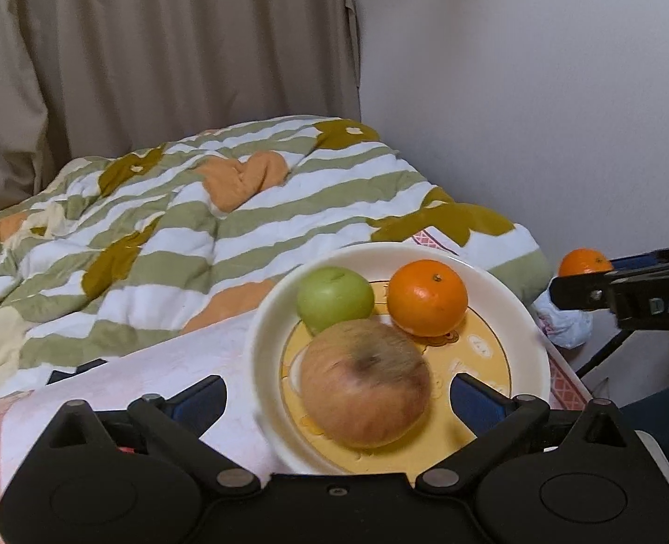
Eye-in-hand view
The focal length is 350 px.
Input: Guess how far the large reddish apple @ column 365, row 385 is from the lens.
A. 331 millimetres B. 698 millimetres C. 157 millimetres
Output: C.
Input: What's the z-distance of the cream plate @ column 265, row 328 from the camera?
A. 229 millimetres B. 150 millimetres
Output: A.
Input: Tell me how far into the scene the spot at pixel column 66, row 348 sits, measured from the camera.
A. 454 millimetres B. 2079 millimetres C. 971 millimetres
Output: A.
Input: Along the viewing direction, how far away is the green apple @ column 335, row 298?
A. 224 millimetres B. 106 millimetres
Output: A.
